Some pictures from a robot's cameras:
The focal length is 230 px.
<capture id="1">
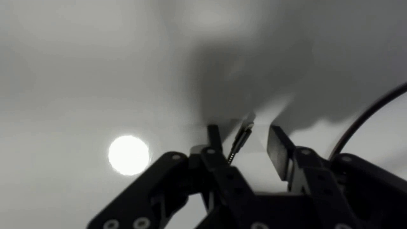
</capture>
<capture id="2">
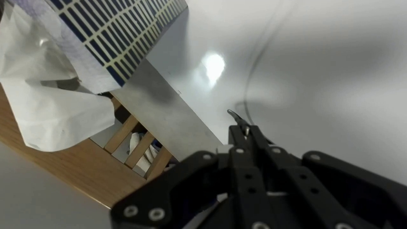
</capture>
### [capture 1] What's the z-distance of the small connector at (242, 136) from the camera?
0.169 m

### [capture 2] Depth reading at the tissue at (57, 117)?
0.180 m

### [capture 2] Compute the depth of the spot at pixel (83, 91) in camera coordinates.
0.197 m

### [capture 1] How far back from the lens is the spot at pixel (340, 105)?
0.164 m

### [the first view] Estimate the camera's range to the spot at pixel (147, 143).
0.174 m

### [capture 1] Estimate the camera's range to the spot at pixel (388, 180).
0.103 m

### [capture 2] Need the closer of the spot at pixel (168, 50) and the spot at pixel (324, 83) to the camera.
The spot at pixel (324, 83)

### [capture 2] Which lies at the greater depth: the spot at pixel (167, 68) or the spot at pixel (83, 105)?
The spot at pixel (167, 68)

